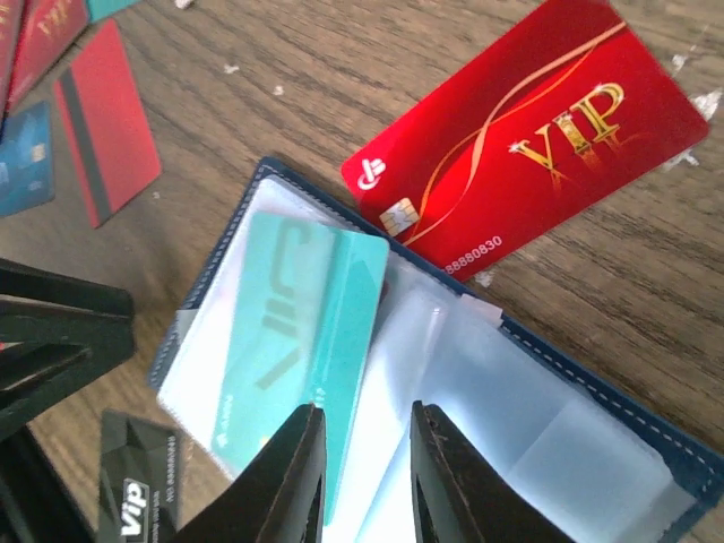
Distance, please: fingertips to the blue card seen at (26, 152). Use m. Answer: about 0.253 m
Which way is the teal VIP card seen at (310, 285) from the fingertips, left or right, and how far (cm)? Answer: left by 1.7 cm
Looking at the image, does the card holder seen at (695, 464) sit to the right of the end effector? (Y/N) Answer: Y
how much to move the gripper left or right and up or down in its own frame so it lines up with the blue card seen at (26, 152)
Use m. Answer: left by 0.186 m, then up by 0.030 m
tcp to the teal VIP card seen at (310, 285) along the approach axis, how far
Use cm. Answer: about 4.5 cm
